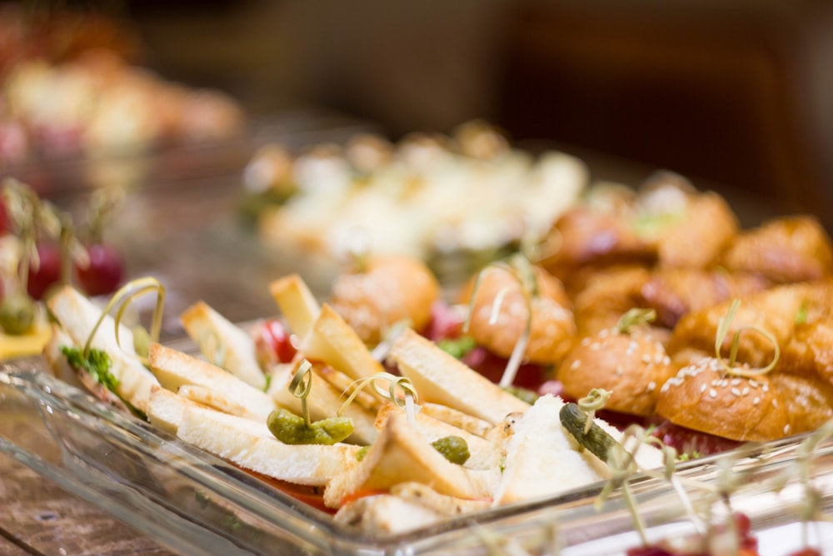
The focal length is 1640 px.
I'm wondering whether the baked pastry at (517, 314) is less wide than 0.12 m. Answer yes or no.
Yes
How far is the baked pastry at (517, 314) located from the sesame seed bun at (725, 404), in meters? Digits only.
0.136
